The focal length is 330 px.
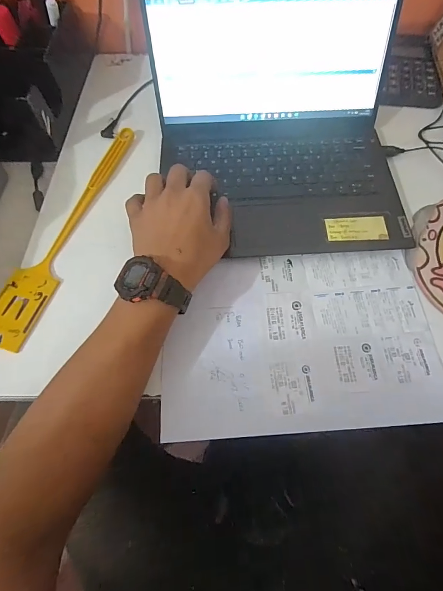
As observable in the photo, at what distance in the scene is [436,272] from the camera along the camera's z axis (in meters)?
0.387

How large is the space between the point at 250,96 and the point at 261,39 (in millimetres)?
70

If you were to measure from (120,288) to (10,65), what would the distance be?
0.482 metres

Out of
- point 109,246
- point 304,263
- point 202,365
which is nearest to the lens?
point 202,365

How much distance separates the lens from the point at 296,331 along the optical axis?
375 mm

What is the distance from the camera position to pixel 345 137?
460 mm

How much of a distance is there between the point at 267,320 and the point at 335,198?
187 mm

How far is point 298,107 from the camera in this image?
0.456 m

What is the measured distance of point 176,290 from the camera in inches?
12.79

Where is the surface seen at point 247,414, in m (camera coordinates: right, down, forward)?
(0.027, 0.119, 0.348)

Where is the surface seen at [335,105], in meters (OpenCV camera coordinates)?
(0.167, -0.277, 0.452)

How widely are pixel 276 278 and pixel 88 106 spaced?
426 millimetres

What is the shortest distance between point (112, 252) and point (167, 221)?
138 mm

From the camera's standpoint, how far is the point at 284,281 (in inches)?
15.70

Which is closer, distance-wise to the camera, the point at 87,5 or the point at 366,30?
the point at 366,30

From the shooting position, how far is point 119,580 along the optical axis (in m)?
0.508

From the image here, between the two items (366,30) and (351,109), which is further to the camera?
(351,109)

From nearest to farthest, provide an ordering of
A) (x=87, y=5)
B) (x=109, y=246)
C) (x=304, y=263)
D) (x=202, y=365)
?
1. (x=202, y=365)
2. (x=304, y=263)
3. (x=109, y=246)
4. (x=87, y=5)

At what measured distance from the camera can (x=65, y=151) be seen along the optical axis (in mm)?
492

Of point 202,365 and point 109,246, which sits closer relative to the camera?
point 202,365

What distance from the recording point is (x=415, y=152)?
44.7cm

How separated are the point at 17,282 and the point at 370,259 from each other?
0.430 metres

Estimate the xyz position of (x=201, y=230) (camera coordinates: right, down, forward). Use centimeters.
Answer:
(-2.0, -6.9, 34.7)
